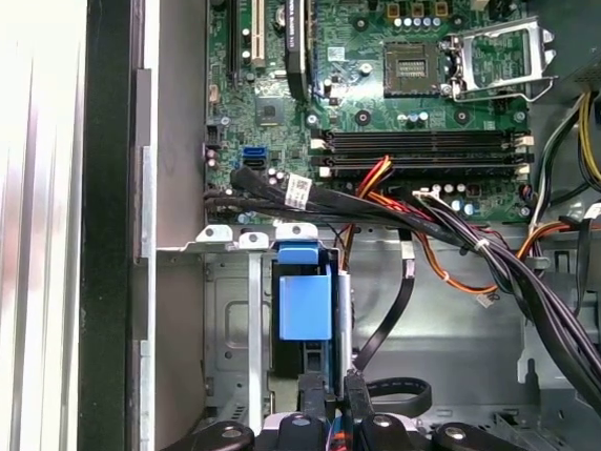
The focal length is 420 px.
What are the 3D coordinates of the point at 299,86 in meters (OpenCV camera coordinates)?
(0.000, -0.090, 0.272)

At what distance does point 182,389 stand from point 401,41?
292mm

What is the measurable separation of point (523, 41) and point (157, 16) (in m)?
0.265

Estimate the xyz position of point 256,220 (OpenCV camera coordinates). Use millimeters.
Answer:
(-33, -4, 314)

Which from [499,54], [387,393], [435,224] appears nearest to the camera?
[387,393]

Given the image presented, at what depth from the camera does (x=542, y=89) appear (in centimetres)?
30.0

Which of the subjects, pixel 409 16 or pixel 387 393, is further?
pixel 409 16

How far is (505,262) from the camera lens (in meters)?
0.242

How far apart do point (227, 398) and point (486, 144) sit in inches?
10.73

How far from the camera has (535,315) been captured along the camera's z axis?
0.699 ft

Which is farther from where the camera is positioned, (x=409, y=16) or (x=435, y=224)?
(x=409, y=16)

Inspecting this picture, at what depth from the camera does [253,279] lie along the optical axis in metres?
0.174

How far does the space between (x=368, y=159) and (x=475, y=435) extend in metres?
0.229

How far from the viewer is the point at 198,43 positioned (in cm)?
30.6

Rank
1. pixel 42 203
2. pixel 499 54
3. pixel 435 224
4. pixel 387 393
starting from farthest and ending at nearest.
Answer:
pixel 42 203
pixel 499 54
pixel 435 224
pixel 387 393

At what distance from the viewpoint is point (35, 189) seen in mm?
341

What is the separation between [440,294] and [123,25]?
0.272 meters

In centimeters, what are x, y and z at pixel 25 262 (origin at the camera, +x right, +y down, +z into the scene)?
(-22.2, 3.0, 33.7)

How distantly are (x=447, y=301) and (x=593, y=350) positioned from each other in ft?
0.397

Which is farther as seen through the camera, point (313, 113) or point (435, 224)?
point (313, 113)

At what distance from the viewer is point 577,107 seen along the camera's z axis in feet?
0.984

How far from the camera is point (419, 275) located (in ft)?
1.059

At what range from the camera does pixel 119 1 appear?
0.165 metres
